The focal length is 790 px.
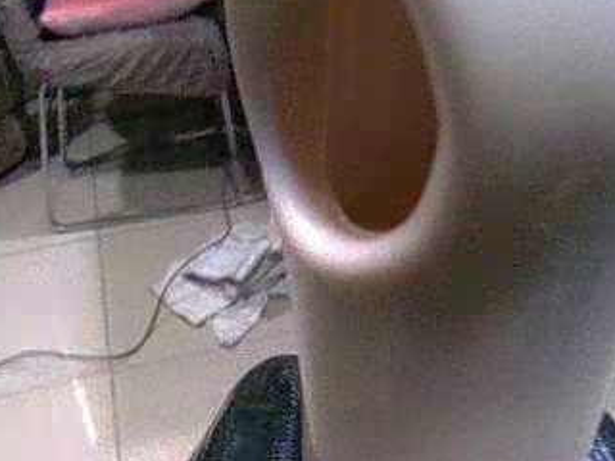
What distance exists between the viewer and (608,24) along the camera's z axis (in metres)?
0.051

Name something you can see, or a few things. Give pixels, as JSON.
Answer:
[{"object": "broom handle", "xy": [483, 237]}]

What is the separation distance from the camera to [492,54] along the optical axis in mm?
54

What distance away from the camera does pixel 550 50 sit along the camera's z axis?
53 mm

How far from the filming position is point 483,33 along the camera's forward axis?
0.053m
